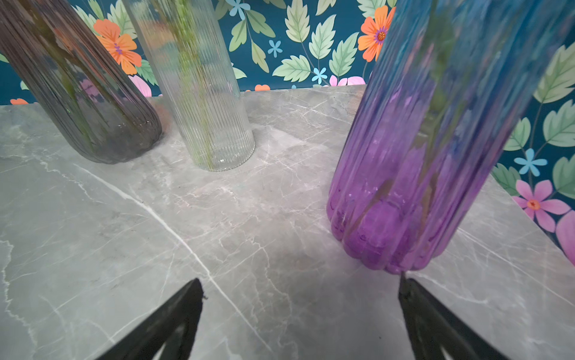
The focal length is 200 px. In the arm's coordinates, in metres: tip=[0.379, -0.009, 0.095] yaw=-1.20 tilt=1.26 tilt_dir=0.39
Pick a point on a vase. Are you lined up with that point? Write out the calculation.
Vase: at (102, 115)
Spot straight below the gripper: (303, 328)
Offset right in the picture ≈ -0.229 m
Offset up in the picture ≈ 0.179 m
Picture right, in the arm's axes = (cos(yaw), sin(yaw)) = (cos(-1.20), sin(-1.20)) = (0.362, -0.932)
Picture up, in the arm's axes = (-sin(yaw), cos(yaw)) = (0.932, 0.362)
Move = offset right * picture right + offset up * picture up = -0.229 * (0.362, -0.932) + 0.179 * (0.932, 0.362) = (0.084, 0.278) m
Goal = tip + move = (0.379, -0.009) + (0.084, 0.278) = (0.463, 0.269) m
Distance to move = sqrt(0.084^2 + 0.278^2) = 0.290 m
Lined up (within 0.02 m)? 0.290 >= 0.02, so no
